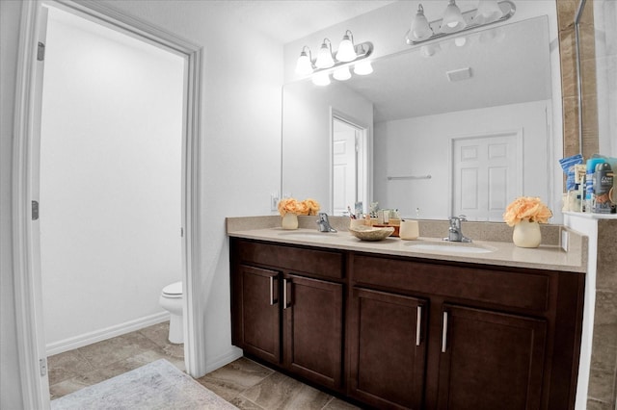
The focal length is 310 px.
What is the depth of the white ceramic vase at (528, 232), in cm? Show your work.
Edge pixels: (512, 235), (541, 235)
Actual size ≈ 13.6 cm
Size in pixels = 541 − 512 = 29 px
Depth = focal length × actual size / size in pixels = 310 × 13.6 / 29 = 145.4 cm
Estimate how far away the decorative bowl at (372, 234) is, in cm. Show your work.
Edge pixels: (350, 231), (393, 231)
Actual size ≈ 24.2 cm
Size in pixels = 393 − 350 = 43 px
Depth = focal length × actual size / size in pixels = 310 × 24.2 / 43 = 174.5 cm
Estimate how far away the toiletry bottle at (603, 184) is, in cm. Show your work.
Edge pixels: (605, 162), (605, 213)
Actual size ≈ 16.4 cm
Size in pixels = 213 − 162 = 51 px
Depth = focal length × actual size / size in pixels = 310 × 16.4 / 51 = 99.7 cm
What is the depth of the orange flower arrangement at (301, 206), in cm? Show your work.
Edge pixels: (277, 207), (319, 206)
Actual size ≈ 31.7 cm
Size in pixels = √((319 − 277)² + (207 − 206)²) = 42 px
Depth = focal length × actual size / size in pixels = 310 × 31.7 / 42 = 234.0 cm
